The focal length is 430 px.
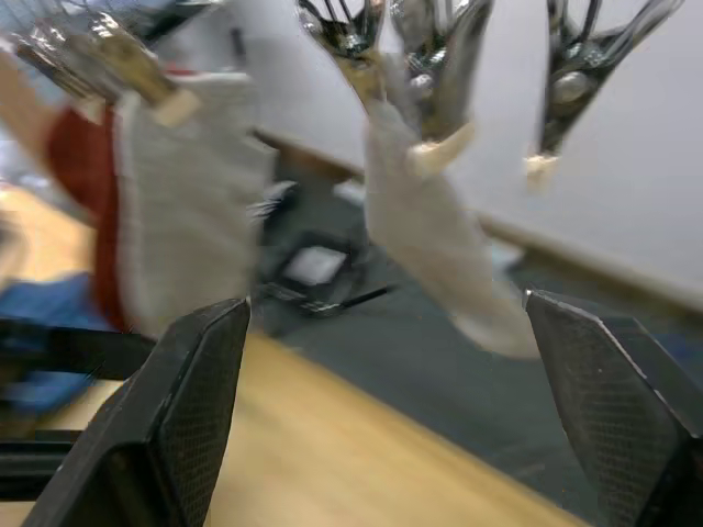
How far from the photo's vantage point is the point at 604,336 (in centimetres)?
7.4

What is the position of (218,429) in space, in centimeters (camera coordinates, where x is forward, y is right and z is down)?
(7.9, -2.5, 3.2)

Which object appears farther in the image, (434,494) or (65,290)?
(65,290)

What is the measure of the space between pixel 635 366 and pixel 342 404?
0.259m

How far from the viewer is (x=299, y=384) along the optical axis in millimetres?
316

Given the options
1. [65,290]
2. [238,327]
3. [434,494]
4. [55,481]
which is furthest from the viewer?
[65,290]

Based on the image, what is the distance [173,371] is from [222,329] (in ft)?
0.059

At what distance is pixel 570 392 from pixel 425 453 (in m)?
0.216

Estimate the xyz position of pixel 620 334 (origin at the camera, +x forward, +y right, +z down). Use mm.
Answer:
(73, 46, 13)

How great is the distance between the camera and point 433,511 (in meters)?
0.253

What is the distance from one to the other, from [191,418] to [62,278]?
1.519ft

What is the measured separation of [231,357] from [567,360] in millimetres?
69

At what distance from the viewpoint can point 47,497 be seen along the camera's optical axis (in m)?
0.055

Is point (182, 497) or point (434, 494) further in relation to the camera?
point (434, 494)

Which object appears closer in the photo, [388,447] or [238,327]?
[238,327]

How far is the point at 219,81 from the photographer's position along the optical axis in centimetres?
22.5

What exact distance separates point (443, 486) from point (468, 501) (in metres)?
0.016

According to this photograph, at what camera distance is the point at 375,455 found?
0.915ft

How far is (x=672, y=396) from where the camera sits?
0.060 m

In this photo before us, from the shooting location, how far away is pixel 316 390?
312 mm

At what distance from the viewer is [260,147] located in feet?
0.878

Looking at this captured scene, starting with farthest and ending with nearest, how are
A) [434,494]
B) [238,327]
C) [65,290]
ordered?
[65,290] > [434,494] > [238,327]

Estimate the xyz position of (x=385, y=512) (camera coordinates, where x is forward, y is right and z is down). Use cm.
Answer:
(25.6, 1.9, 15.2)
